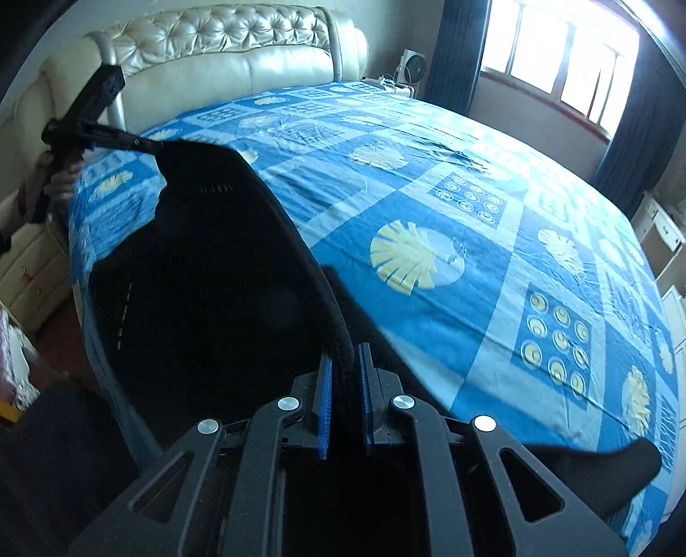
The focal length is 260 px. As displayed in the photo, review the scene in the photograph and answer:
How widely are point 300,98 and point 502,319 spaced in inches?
43.94

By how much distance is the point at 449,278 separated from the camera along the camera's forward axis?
11.95 inches

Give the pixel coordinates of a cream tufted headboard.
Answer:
(224,55)

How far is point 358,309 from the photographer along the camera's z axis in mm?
243

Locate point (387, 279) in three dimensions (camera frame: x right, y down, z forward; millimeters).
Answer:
(46, -7, 290)

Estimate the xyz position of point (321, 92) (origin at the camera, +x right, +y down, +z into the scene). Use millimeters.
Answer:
(-122, -940, 1012)

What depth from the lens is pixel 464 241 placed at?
14.04 inches

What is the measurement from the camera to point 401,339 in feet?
0.804

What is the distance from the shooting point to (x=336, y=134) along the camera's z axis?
0.602 meters

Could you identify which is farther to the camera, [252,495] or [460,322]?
[460,322]

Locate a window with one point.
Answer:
(558, 55)

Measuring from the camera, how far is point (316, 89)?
104.4cm

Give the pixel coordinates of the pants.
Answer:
(192, 278)

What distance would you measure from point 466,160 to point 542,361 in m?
0.568

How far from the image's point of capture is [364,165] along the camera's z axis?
482 millimetres

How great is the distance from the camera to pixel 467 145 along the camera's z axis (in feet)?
2.283

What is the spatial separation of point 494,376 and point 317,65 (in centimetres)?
159.6

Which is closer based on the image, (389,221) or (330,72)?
(389,221)

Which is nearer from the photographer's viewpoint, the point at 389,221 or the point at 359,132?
the point at 389,221

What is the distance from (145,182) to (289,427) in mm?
601
